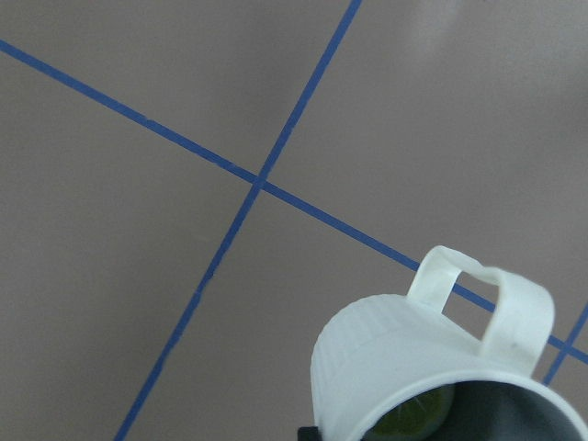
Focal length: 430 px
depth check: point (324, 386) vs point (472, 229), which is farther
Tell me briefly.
Point (472, 229), I'd say.
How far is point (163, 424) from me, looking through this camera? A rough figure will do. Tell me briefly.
About 19 in.
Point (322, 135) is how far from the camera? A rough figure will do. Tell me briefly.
About 18 in.
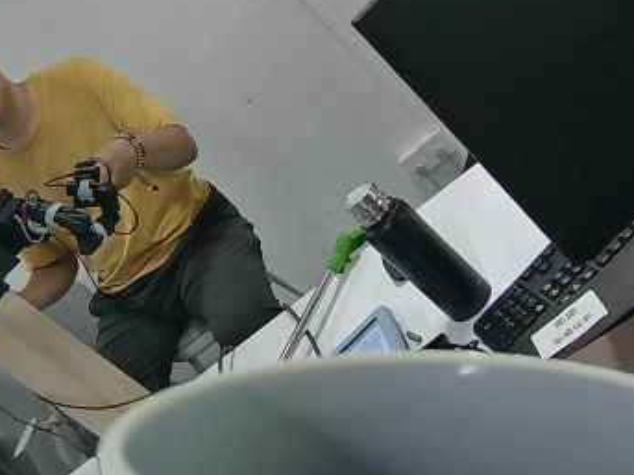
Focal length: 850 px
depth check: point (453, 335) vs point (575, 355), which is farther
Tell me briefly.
Point (453, 335), I'd say.
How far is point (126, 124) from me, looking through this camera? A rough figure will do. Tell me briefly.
About 78 in.
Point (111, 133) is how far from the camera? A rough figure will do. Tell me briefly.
About 80 in.
